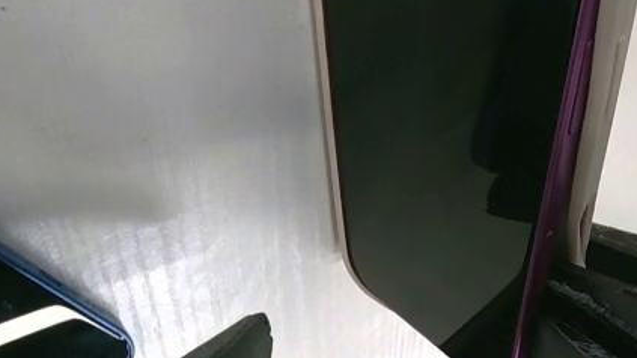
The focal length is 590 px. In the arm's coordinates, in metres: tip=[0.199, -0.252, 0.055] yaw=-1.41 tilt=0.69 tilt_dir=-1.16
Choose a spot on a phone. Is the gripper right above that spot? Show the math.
Phone: at (15, 351)
Going straight down, the gripper lands at: (288, 222)
Gap right in the image ≈ -0.079 m
Gap up in the image ≈ 0.003 m
Image right, in the arm's axes = (cos(yaw), sin(yaw)) = (cos(-1.41), sin(-1.41)) = (0.160, -0.987)
Image up, in the arm's axes = (-sin(yaw), cos(yaw)) = (0.987, 0.160)
Move = gap right * image right + gap up * image up = -0.079 * (0.160, -0.987) + 0.003 * (0.987, 0.160) = (-0.010, 0.078) m
New position = tip + move = (0.199, -0.252) + (-0.010, 0.078) = (0.189, -0.174) m
Length of the move = sqrt((-0.010)^2 + 0.078^2) = 0.079 m
Lined up (within 0.02 m)? 0.079 >= 0.02, so no
